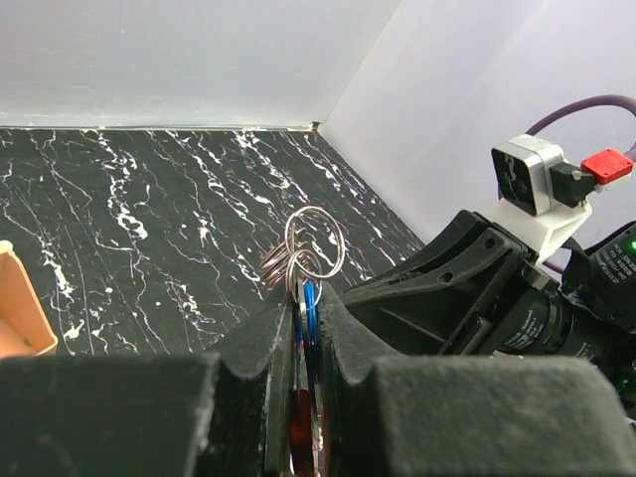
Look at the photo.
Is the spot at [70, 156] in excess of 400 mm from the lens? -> Yep
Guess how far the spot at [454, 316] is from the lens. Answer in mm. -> 250 mm
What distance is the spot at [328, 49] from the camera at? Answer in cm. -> 77.4 cm
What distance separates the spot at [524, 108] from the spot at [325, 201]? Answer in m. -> 0.389 m
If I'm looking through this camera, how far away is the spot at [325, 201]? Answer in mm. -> 719 mm
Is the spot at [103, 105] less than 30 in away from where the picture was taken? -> Yep
